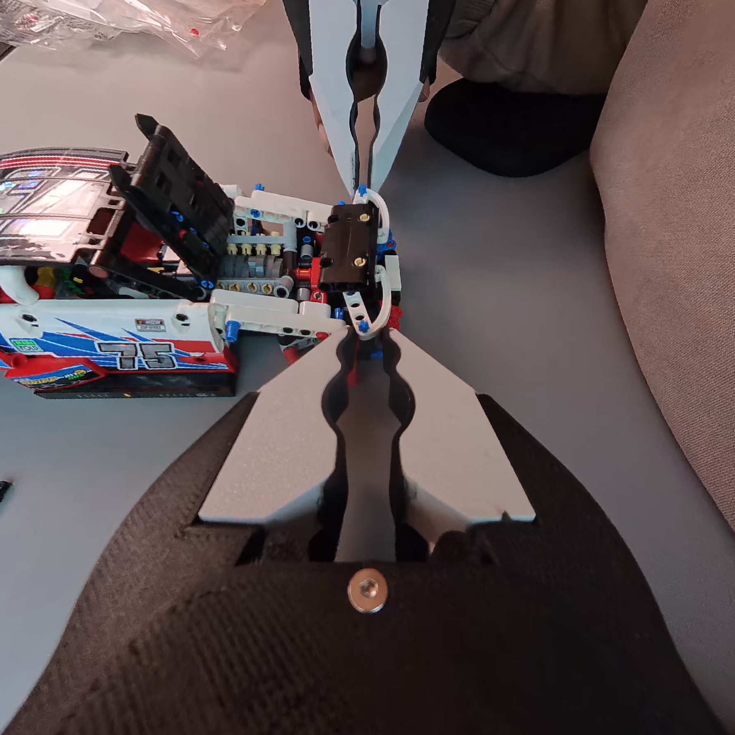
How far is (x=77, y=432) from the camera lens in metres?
0.168

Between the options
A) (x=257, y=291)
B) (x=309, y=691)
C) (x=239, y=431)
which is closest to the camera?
(x=309, y=691)

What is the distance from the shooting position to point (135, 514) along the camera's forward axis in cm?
6.5

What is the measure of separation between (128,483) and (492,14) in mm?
380

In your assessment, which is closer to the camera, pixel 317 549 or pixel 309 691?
pixel 309 691

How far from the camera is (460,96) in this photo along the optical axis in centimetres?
28.7

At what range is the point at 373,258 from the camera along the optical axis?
0.515 feet

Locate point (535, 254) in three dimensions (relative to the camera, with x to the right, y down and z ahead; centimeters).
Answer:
(11.8, -7.9, 23.0)

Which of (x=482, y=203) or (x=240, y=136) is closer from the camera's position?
(x=482, y=203)

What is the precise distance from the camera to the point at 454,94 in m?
0.288

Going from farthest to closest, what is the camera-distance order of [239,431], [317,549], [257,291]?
[257,291] > [317,549] > [239,431]

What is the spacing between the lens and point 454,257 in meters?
0.228

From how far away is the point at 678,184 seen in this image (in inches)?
6.68

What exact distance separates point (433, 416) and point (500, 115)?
30.5 cm

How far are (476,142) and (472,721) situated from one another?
1.067ft

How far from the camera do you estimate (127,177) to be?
0.394ft

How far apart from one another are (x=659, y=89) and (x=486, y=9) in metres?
0.139

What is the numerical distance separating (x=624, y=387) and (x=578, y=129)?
0.229 metres

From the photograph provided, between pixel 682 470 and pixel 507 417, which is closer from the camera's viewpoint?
pixel 507 417

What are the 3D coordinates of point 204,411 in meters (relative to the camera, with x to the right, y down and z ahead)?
(-0.085, 0.022, 0.175)

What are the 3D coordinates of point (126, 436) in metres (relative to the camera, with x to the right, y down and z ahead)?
(-0.120, 0.034, 0.168)

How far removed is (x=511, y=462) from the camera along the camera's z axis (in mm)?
75

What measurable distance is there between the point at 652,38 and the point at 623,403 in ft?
0.684
